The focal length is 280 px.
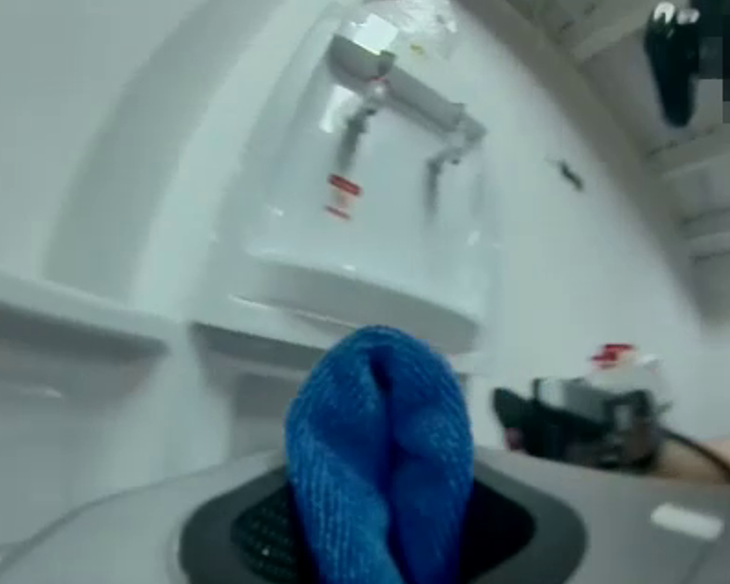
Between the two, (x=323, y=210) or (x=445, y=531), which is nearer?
(x=445, y=531)

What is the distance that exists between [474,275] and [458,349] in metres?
0.107

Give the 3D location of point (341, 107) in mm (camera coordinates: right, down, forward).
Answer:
(-27, -217, 295)

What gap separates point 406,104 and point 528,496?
423 mm

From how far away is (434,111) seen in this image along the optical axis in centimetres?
35.0

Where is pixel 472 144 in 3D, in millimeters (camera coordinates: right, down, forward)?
(158, -219, 373)

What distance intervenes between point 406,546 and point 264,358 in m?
0.191

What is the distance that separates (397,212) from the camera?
0.308m

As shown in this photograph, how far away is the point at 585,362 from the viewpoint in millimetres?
955

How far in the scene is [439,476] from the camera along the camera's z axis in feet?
0.217

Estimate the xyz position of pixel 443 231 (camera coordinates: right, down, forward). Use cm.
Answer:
(9.6, -7.6, 33.4)

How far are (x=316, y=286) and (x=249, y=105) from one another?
1.778 feet

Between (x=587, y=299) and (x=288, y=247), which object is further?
(x=587, y=299)

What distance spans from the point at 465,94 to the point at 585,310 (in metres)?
1.077

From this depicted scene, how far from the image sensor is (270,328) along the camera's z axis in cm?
19.6

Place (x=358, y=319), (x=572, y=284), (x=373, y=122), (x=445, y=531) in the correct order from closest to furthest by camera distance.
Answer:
(x=445, y=531)
(x=358, y=319)
(x=373, y=122)
(x=572, y=284)

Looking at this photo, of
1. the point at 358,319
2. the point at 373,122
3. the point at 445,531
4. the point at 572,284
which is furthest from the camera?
the point at 572,284

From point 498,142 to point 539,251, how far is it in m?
0.418

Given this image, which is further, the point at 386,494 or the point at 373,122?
the point at 373,122

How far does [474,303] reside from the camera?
0.315 metres

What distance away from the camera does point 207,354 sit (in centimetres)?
19.7

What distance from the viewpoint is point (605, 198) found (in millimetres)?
1342

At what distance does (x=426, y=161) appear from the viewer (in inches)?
13.51
